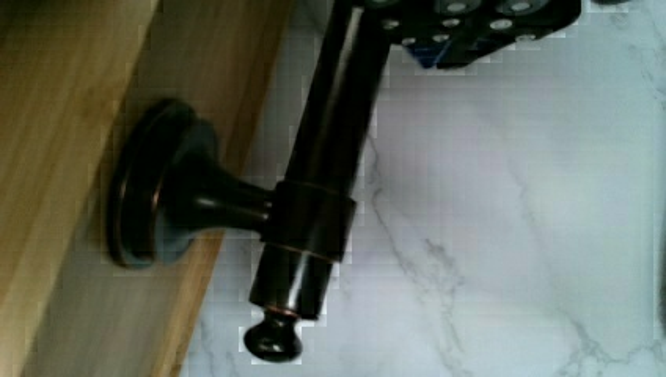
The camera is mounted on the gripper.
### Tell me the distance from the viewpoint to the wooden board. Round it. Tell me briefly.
10 centimetres.

